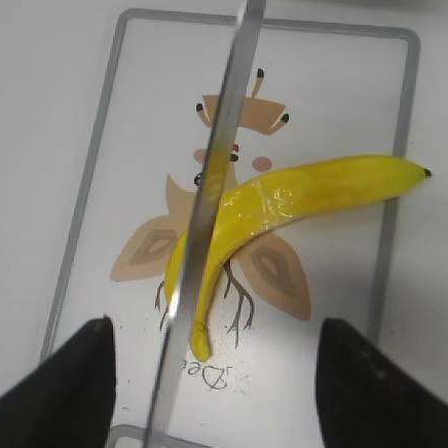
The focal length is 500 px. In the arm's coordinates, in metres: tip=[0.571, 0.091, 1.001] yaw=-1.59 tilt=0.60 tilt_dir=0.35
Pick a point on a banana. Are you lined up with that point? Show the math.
Banana: at (278, 197)
Going straight down, the gripper lands at: (288, 339)
Gap right in the image ≈ -0.002 m
Gap up in the image ≈ 0.086 m
Image right, in the arm's axes = (cos(yaw), sin(yaw)) = (cos(-1.59), sin(-1.59)) = (-0.019, -1.000)
Image up, in the arm's axes = (-sin(yaw), cos(yaw)) = (1.000, -0.019)
Move = gap right × image right + gap up × image up = -0.002 × (-0.019, -1.000) + 0.086 × (1.000, -0.019) = (0.086, 0.000) m
Target = tip + move = (0.571, 0.091) + (0.086, 0.000) = (0.657, 0.091) m
Distance to move = √(0.086² + 0.000²) = 0.086 m
Lined up (within 0.02 m)? 0.086 ≥ 0.02, so no
